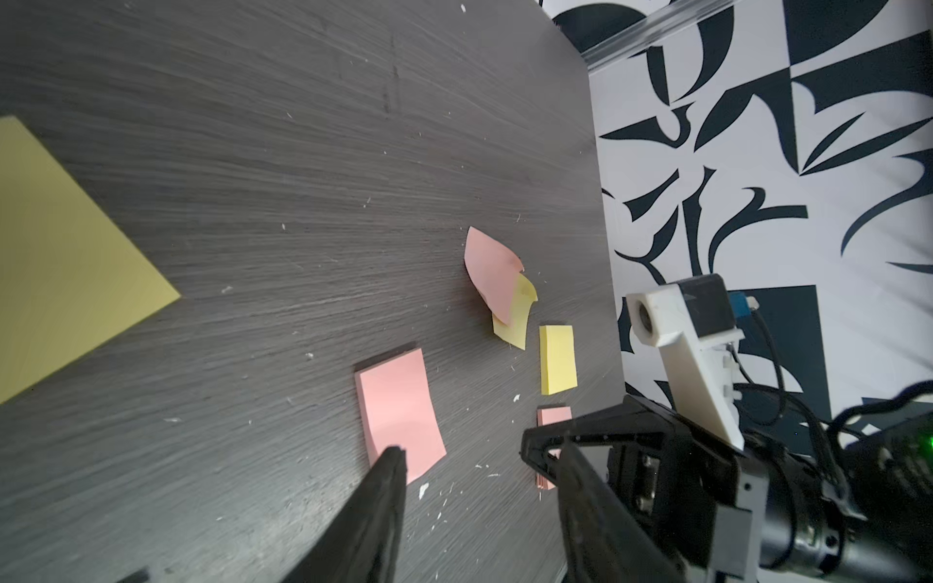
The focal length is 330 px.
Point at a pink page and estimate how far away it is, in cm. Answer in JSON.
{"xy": [396, 409], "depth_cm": 22.6}
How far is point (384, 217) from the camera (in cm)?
23.5
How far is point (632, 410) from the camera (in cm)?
19.5
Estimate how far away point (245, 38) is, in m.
0.175
